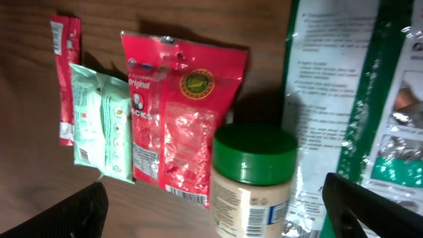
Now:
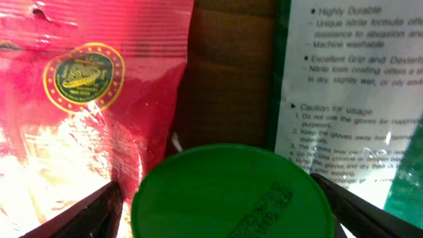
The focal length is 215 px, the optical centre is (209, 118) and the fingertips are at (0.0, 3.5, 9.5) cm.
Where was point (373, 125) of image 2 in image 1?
[327, 115]
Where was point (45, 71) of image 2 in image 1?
[180, 79]
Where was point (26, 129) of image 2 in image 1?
[168, 103]
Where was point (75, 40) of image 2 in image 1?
[193, 67]
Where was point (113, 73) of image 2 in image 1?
[209, 82]
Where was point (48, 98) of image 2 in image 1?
[180, 91]
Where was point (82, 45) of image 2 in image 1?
[196, 69]
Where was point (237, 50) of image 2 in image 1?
[265, 76]
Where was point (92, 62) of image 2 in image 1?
[200, 77]
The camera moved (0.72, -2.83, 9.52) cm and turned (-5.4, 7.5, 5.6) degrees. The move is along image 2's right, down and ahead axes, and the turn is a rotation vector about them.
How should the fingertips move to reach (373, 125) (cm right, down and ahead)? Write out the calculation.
Match in image 1: (327, 115)
Lens distortion: small
With the camera's turn undone = (327, 115) rotated by (5.4, -7.5, -5.6) degrees = (292, 86)
Parallax in x = 292 - 373 = -81 px
Pixels from centre = 292 - 209 = 83 px
Depth = (focal length * move right - pixels from centre * move ahead) / parallax = (215 * 0.72 - 83 * 9.52) / (-81) = (154.8 - 790.16) / (-81) = -635.36 / (-81) = 7.8 cm
Right of the camera = (x - centre x) * depth / focal length = (373 - 209) * 7.8 / 215 = 5.9 cm
Down from the camera = (y - centre y) * depth / focal length = (125 - 118) * 7.8 / 215 = 0.3 cm
Offset = (right, down, depth) - fingertips = (5.9, 0.3, 7.8) - (0.0, 3.5, 9.5) = (5.9, -3.2, -1.7) cm
Between the fingers? no
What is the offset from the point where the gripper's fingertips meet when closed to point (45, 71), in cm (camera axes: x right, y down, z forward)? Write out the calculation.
Match in image 1: (180, 79)
Lens distortion: small
With the camera's turn undone = (180, 79) rotated by (5.4, -7.5, -5.6) degrees = (145, 61)
Parallax in x = 145 - 45 = 100 px
Pixels from centre = 145 - 209 = -64 px
Depth = (focal length * move right - pixels from centre * move ahead) / parallax = (215 * 0.72 - (-64) * 9.52) / 100 = (154.8 - (-609.28)) / 100 = 764.08 / 100 = 7.6 cm
Right of the camera = (x - centre x) * depth / focal length = (45 - 209) * 7.6 / 215 = -5.8 cm
Down from the camera = (y - centre y) * depth / focal length = (71 - 118) * 7.6 / 215 = -1.7 cm
Offset = (right, down, depth) - fingertips = (-5.8, -1.7, 7.6) - (0.0, 3.5, 9.5) = (-5.8, -5.2, -1.9) cm
Between the fingers? no
